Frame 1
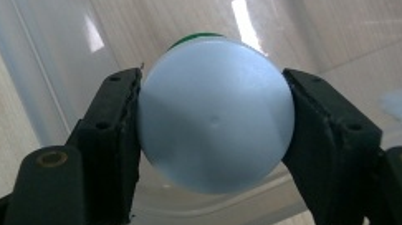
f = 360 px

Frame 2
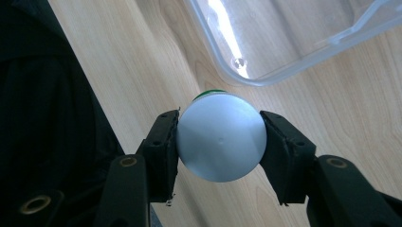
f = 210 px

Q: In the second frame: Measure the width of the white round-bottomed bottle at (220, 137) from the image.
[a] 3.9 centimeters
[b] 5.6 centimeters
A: [a] 3.9 centimeters
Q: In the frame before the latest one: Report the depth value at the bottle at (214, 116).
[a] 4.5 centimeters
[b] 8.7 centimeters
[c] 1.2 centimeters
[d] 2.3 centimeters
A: [b] 8.7 centimeters
